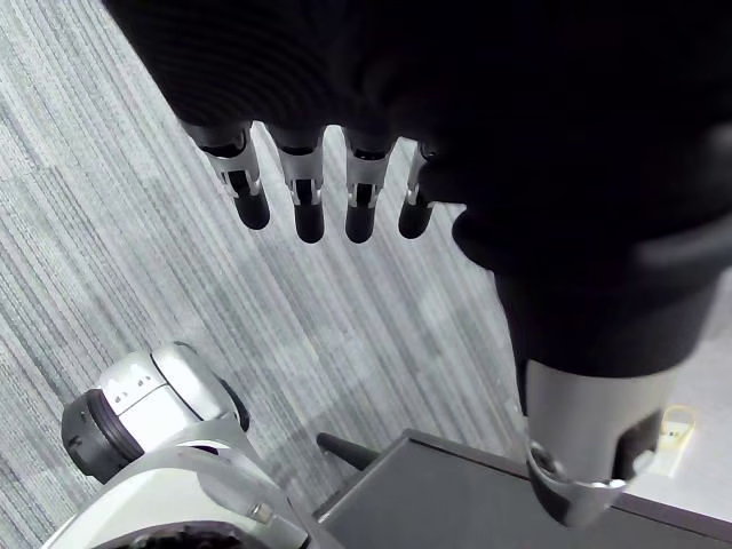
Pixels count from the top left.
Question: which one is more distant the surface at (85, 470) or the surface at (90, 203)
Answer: The surface at (90, 203)

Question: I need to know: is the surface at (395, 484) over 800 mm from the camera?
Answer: No

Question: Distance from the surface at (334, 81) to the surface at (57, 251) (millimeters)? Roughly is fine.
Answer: Roughly 642 mm

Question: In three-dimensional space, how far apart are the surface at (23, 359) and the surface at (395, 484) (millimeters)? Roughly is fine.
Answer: Roughly 529 mm

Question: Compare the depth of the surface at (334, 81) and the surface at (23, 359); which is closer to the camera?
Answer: The surface at (334, 81)

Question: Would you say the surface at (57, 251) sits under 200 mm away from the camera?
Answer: No

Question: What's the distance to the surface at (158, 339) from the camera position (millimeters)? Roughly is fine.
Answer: Roughly 552 mm

